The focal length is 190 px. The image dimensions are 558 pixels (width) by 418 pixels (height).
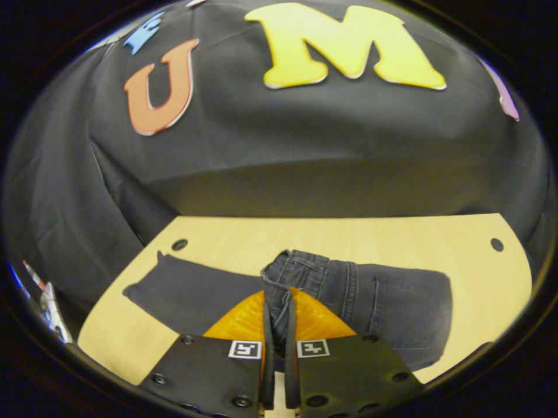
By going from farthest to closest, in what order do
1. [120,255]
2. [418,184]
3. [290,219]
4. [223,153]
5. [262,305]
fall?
[120,255]
[290,219]
[223,153]
[418,184]
[262,305]

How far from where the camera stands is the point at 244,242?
459 millimetres

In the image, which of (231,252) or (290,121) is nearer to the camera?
(290,121)

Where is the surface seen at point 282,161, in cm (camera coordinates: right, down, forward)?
(0.9, -12.0, 40.1)

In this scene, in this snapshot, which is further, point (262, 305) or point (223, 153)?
point (223, 153)

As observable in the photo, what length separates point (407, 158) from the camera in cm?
31.3

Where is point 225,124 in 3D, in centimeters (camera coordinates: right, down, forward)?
(-12.3, -22.4, 38.4)

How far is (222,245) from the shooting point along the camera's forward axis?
460 millimetres

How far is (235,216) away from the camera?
0.563 m

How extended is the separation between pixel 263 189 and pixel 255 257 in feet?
0.620

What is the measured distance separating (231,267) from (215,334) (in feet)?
1.088

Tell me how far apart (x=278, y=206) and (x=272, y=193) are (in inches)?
1.82

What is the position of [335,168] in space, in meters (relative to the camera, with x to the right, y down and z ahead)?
(0.121, -0.098, 0.380)

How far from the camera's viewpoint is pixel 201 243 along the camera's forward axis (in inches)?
18.96

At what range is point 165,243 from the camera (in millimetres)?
513

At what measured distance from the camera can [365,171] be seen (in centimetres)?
36.3

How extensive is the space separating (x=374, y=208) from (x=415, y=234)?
0.426 ft

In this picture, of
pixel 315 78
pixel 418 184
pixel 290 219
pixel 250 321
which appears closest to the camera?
pixel 250 321

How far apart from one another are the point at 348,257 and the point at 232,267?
0.250 meters

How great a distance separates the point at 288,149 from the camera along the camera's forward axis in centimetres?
38.3

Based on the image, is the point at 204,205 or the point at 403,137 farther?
the point at 204,205

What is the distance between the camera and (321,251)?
0.386 metres

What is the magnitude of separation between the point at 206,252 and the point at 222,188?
0.202 metres
